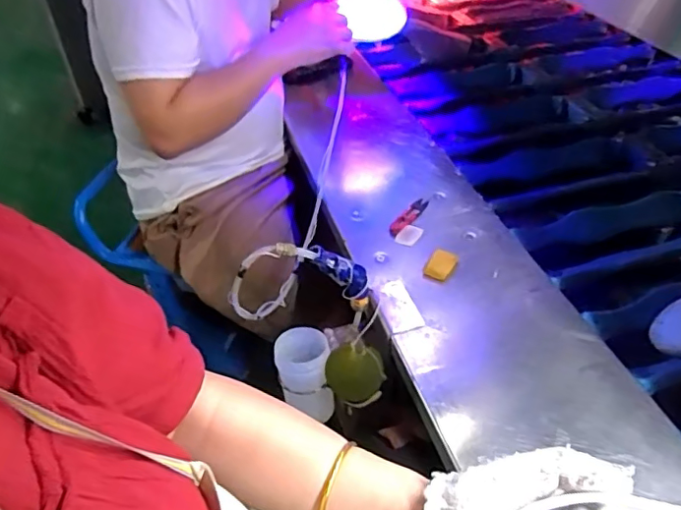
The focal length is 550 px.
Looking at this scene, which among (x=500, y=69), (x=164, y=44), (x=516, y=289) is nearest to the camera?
(x=516, y=289)

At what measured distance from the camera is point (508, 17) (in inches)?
70.66

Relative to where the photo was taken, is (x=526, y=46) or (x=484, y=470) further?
(x=526, y=46)

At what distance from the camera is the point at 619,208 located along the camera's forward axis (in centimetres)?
94.3

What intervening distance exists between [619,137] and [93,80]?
1026 millimetres

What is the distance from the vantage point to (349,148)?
1.038 m

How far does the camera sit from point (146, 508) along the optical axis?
239 millimetres

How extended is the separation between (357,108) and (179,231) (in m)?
0.433

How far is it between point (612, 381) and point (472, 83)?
93.9 centimetres

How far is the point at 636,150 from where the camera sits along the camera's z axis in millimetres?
1062

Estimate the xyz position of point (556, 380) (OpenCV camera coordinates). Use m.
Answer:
(0.249, 0.146, 0.630)

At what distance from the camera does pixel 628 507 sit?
0.297m

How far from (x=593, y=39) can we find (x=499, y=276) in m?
1.089

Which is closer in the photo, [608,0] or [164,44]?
[608,0]

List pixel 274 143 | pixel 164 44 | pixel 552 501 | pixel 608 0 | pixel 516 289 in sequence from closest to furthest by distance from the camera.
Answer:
1. pixel 552 501
2. pixel 608 0
3. pixel 516 289
4. pixel 164 44
5. pixel 274 143

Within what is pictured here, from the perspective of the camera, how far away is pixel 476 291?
74.0 centimetres

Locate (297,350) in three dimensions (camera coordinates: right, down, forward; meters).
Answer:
(-0.058, 0.131, 0.750)

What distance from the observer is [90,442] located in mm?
248

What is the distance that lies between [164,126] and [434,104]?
2.135 ft

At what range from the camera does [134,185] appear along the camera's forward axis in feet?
3.510

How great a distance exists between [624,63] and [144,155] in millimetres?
1213

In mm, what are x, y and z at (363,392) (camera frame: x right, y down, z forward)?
(30, 176, 697)

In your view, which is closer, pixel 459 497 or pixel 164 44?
pixel 459 497
